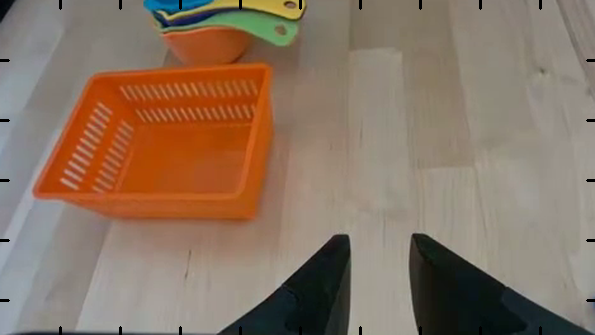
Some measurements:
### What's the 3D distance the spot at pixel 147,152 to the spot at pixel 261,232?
About 13.5 centimeters.

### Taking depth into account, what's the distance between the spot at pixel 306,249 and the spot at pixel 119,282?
About 13.8 centimeters.

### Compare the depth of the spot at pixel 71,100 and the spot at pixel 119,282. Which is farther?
The spot at pixel 71,100.

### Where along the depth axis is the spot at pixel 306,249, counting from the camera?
About 28.5 centimeters.

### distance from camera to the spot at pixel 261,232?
About 30.0 centimeters.

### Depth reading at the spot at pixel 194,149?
About 35.6 centimeters.

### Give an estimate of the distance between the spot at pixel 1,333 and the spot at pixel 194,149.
About 18.7 centimeters.

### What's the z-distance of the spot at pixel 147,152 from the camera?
About 36.6 centimeters.

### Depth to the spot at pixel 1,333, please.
About 30.9 centimeters.

